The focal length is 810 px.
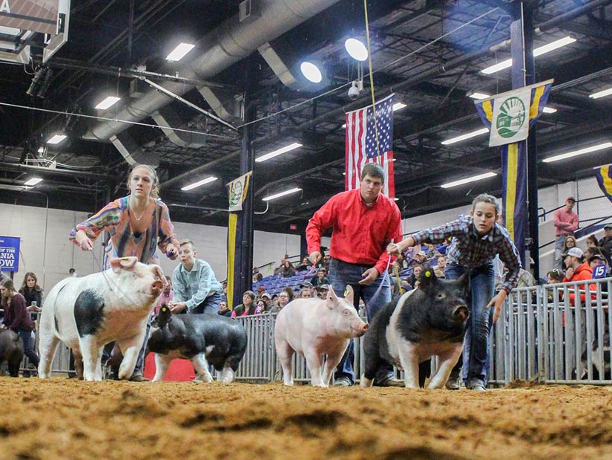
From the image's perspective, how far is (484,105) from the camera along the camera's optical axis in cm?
1197

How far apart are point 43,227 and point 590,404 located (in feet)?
97.0

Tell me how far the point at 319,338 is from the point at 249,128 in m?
13.3

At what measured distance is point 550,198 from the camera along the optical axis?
27.8 metres

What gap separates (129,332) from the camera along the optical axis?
6493 millimetres

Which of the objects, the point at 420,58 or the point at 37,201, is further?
the point at 37,201

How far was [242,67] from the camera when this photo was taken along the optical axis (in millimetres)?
19789

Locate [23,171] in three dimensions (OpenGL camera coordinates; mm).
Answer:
(-9119, 1889, -25932)

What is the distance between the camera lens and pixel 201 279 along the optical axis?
28.8 feet

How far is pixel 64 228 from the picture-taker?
31.1 meters

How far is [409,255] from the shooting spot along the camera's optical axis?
1667 cm

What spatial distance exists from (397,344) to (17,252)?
25870mm

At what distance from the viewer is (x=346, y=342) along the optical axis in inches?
278

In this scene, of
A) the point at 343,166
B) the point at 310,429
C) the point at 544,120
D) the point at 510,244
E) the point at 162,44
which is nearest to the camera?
the point at 310,429

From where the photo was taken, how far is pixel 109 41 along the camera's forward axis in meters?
19.1

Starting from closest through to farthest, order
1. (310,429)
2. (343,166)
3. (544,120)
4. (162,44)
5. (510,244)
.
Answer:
(310,429) → (510,244) → (162,44) → (544,120) → (343,166)

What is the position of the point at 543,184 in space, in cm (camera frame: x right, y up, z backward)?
(815, 155, -2799)

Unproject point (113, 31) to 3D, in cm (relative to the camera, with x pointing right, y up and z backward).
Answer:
(-448, 461, -1887)

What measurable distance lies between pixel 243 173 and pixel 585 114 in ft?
31.7

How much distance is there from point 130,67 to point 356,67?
5106mm

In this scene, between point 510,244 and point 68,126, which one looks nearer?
point 510,244

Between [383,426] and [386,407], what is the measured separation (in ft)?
1.36

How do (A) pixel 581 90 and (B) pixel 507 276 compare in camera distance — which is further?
(A) pixel 581 90
